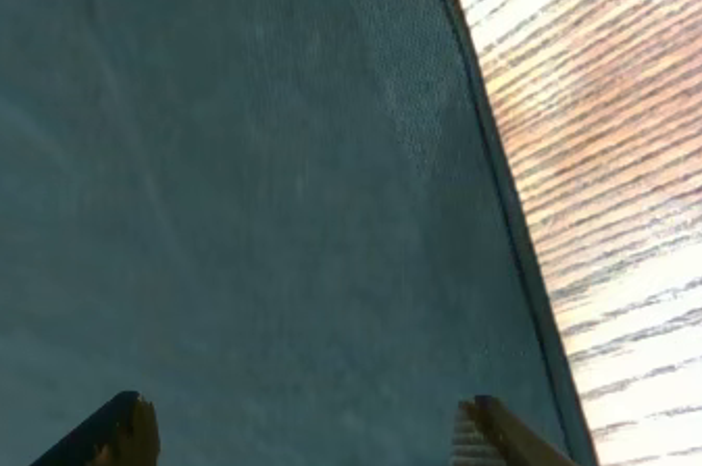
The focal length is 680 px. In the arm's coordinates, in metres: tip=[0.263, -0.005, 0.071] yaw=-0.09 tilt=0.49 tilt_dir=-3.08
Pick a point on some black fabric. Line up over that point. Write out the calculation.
Black fabric: pixel (88, 163)
Going straight down, the gripper lands at: (467, 183)
Offset right in the image ≈ -0.125 m
Offset up in the image ≈ -0.025 m, ignoring height (the point only appears above the landing spot because of the viewpoint)
Image right, in the arm's axes = (cos(yaw), sin(yaw)) = (cos(-0.09), sin(-0.09)) = (0.996, -0.090)
Image up, in the arm's axes = (-sin(yaw), cos(yaw)) = (0.090, 0.996)
Move = offset right × image right + offset up × image up = -0.125 × (0.996, -0.090) + (-0.025) × (0.090, 0.996) = (-0.127, -0.014) m
New position = tip + move = (0.263, -0.005) + (-0.127, -0.014) = (0.136, -0.019) m
Distance to move = √((-0.127)² + (-0.014)²) = 0.128 m
Lined up before the move (within 0.02 m)? 0.128 ≥ 0.02, so no
